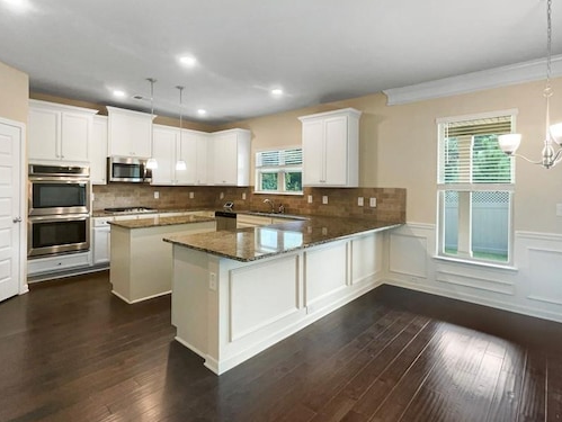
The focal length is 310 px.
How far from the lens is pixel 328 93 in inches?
178

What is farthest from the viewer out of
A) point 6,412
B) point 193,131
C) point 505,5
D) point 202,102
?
point 193,131

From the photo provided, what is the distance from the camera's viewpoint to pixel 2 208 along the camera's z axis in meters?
3.30

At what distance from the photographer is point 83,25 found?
7.94 ft

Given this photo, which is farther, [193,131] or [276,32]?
[193,131]

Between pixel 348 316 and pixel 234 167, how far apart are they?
3.66 m

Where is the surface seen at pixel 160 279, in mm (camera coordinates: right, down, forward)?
(-1484, 829, 3761)

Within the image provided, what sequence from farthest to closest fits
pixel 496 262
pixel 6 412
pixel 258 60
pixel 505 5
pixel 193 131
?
pixel 193 131 > pixel 496 262 > pixel 258 60 > pixel 505 5 > pixel 6 412

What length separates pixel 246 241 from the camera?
8.85 feet

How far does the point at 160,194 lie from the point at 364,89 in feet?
13.6

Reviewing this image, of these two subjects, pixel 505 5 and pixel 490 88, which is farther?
pixel 490 88

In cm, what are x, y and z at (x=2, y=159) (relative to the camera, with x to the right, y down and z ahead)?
(-312, -58, 325)

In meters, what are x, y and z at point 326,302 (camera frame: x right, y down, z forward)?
(0.47, 0.97, 3.47)

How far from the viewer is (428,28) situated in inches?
105

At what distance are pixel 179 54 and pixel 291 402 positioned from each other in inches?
125

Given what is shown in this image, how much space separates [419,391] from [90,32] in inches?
150

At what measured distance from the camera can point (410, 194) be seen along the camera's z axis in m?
4.37

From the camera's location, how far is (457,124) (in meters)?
4.03

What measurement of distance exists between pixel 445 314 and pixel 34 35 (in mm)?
4892

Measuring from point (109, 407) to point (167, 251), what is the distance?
208cm

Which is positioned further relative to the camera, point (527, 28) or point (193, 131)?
point (193, 131)

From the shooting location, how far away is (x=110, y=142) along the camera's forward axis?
15.8 ft

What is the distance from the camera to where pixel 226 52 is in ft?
9.87
